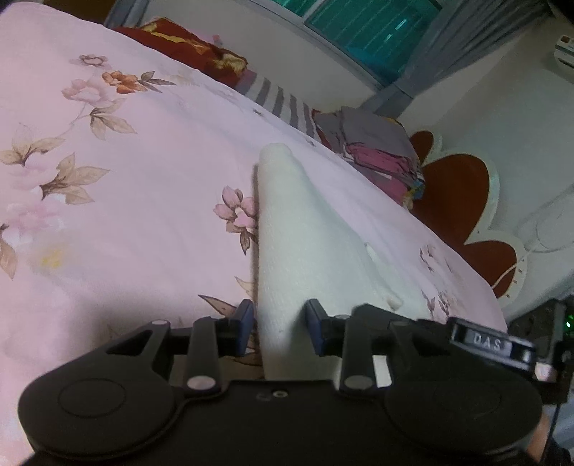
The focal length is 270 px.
The vector from the spot at pixel (460, 365) to the pink floral bedsheet near (143, 200) has a length of 186 mm.
Out of the pink floral bedsheet near (143, 200) and the spot at pixel (452, 212), the one further from the camera is the spot at pixel (452, 212).
Looking through the camera, the spot at pixel (262, 62) is about 1377 mm away.
The distance between the lens and the spot at pixel (153, 196) is 164 mm.
Seen from the camera, the spot at pixel (95, 127) lies at a depth of 159 mm.
